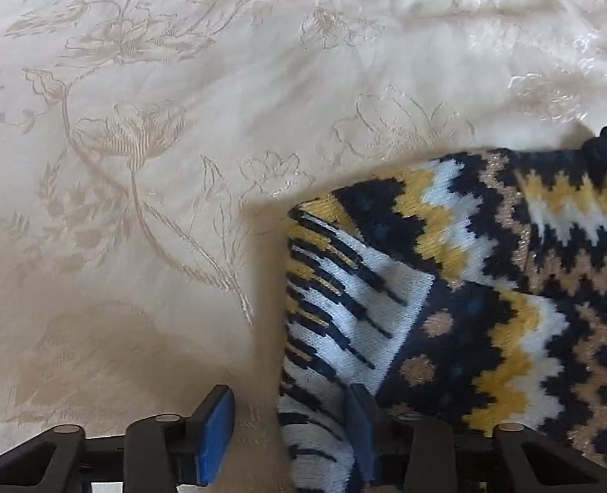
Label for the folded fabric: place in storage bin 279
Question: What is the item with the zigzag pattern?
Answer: It looks like a folded piece of patterned fabric or clothing.

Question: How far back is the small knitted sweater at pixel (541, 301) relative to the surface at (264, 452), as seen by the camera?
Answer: 2.7cm, approximately.

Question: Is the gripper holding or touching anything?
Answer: Possibly touching the patterned fabric

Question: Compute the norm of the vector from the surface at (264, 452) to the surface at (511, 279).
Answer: Best guess: 11.3cm.

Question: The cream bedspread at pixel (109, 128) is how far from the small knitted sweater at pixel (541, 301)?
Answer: The distance is about 19.9cm.

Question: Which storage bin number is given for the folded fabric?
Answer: The folded fabric should go in storage bin 279.

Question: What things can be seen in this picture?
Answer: A folded patterned cloth item, a pale floral fabric under it, and the two gripper fingers are in view.

